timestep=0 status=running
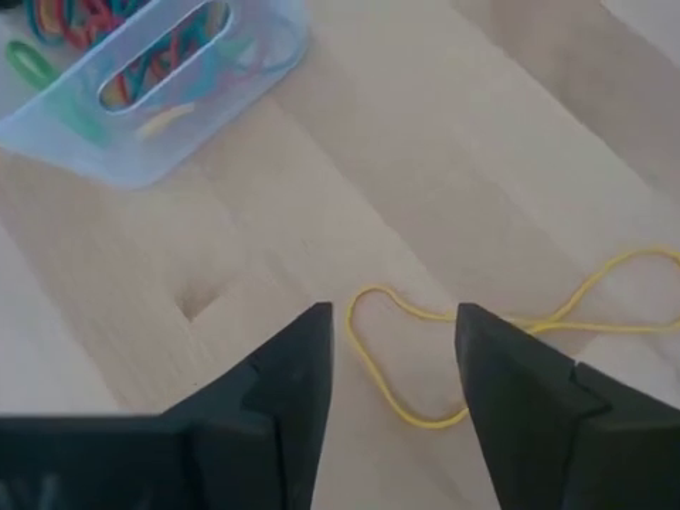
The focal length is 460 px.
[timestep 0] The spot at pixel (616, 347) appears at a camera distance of 17.7 cm.
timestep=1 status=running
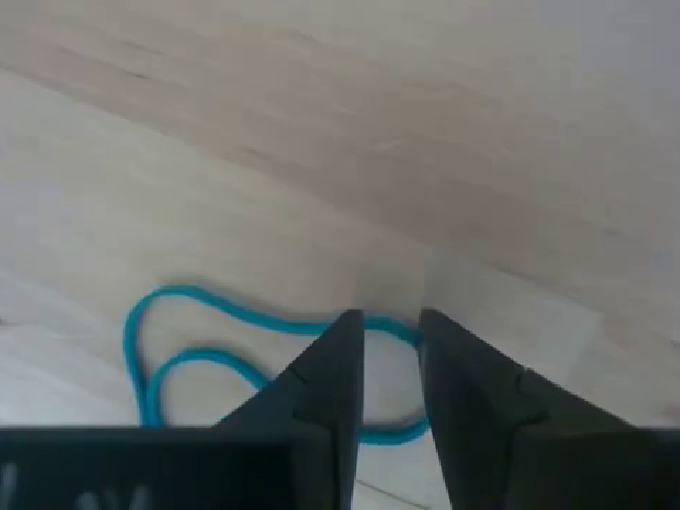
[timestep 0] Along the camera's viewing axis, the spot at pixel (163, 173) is 22.3 cm out.
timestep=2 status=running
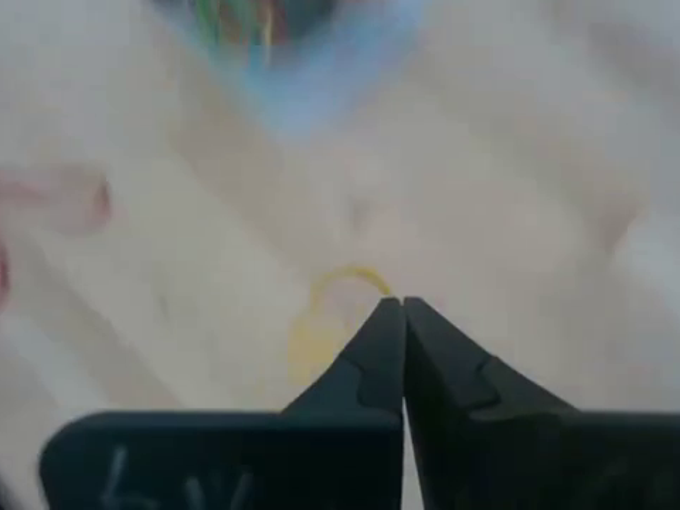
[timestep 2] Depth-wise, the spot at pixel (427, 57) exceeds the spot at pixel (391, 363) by 21.2 cm.
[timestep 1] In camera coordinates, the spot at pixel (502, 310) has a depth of 10.7 cm.
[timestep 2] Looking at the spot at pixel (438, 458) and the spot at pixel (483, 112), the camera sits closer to the spot at pixel (438, 458).
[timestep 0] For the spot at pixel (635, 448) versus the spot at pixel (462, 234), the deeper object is the spot at pixel (462, 234).
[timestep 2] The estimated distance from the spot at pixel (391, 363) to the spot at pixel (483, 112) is 24.3 cm.
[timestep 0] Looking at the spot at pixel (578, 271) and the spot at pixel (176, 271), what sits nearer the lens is the spot at pixel (578, 271).
